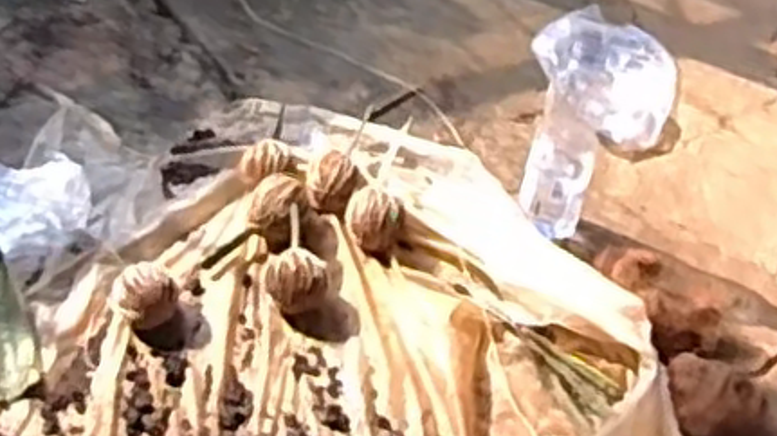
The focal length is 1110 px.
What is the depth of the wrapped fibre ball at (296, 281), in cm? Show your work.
Edges: (294, 247), (294, 314)
Real size ≈ 6.8 cm
Apparent size = 314 − 247 = 67 px
Depth = focal length × real size ÷ apparent size = 1110 × 6.8 ÷ 67 = 112.7 cm
